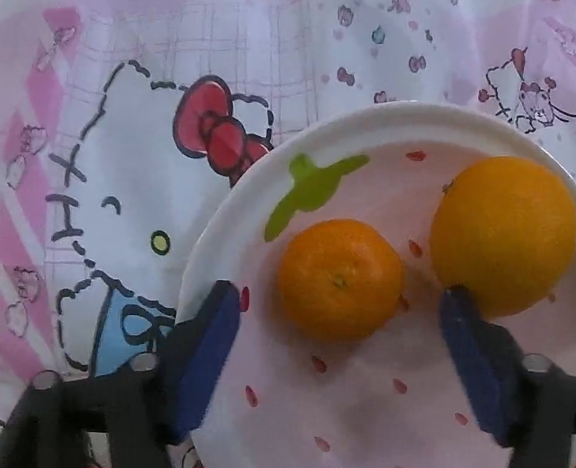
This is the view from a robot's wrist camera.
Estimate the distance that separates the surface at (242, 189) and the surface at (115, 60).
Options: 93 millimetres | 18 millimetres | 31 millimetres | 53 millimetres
93 millimetres
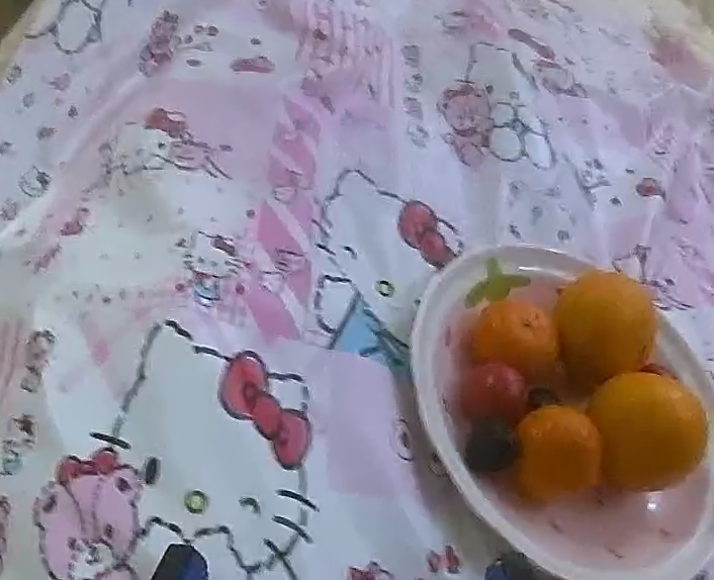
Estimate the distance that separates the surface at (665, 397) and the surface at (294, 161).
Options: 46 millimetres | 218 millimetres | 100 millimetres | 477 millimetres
218 millimetres
